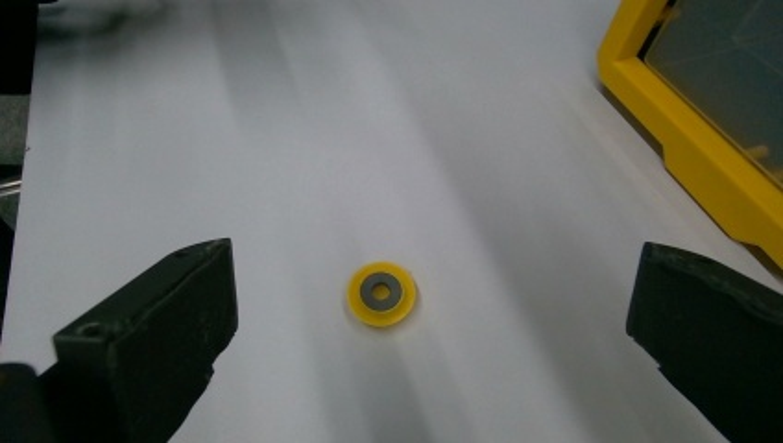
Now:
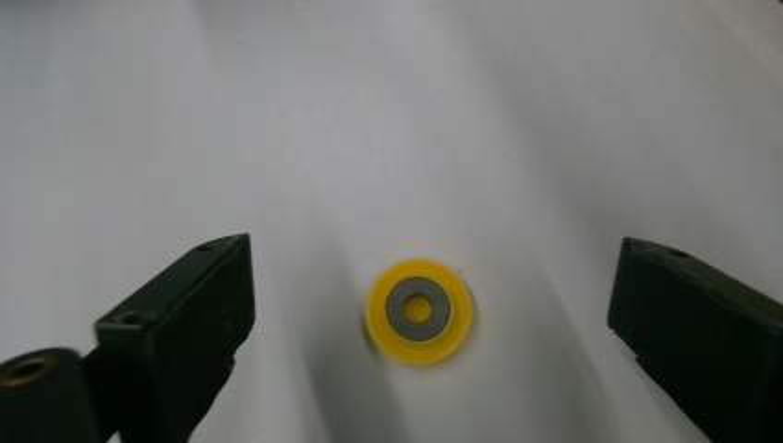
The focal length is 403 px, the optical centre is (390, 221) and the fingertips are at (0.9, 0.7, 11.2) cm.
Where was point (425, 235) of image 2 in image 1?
[387, 247]
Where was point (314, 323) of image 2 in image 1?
[310, 303]
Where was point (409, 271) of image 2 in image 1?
[375, 269]
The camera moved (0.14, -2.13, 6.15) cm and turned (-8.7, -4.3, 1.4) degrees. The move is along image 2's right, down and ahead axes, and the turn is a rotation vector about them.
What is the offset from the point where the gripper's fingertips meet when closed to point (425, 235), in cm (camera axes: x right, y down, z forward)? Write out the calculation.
Match in image 1: (387, 247)
Lens distortion: small
With the camera's turn undone = (387, 247) rotated by (8.7, 4.3, -1.4) degrees = (417, 185)
Disparity in y = 185 - 235 = -50 px
Pixels from centre = 185 - 221 = -36 px
Depth = (focal length * move down - pixels from centre * move ahead) / disparity = (403 * (-2.13) - (-36) * 6.15) / (-50) = (-858.39 - (-221.4)) / (-50) = -636.99 / (-50) = 12.7 cm
Right of the camera = (x - centre x) * depth / focal length = (425 - 390) * 12.7 / 403 = 1.1 cm
Down from the camera = (y - centre y) * depth / focal length = (235 - 221) * 12.7 / 403 = 0.4 cm
Offset = (right, down, depth) - fingertips = (1.1, 0.4, 12.7) - (0.9, 0.7, 11.2) = (0.2, -0.3, 1.5) cm
Between the fingers? maybe
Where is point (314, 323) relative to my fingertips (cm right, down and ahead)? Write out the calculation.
Match in image 1: (310, 303)
Lens distortion: small
With the camera's turn undone = (310, 303) rotated by (8.7, 4.3, -1.4) degrees = (344, 242)
Disparity in y = 242 - 323 = -81 px
Pixels from centre = 242 - 221 = 21 px
Depth = (focal length * move down - pixels from centre * move ahead) / disparity = (403 * (-2.13) - 21 * 6.15) / (-81) = (-858.39 - 129.15) / (-81) = -987.54 / (-81) = 12.2 cm
Right of the camera = (x - centre x) * depth / focal length = (314 - 390) * 12.2 / 403 = -2.3 cm
Down from the camera = (y - centre y) * depth / focal length = (323 - 221) * 12.2 / 403 = 3.1 cm
Offset = (right, down, depth) - fingertips = (-2.3, 3.1, 12.2) - (0.9, 0.7, 11.2) = (-3.2, 2.4, 1.0) cm
Between the fingers? no
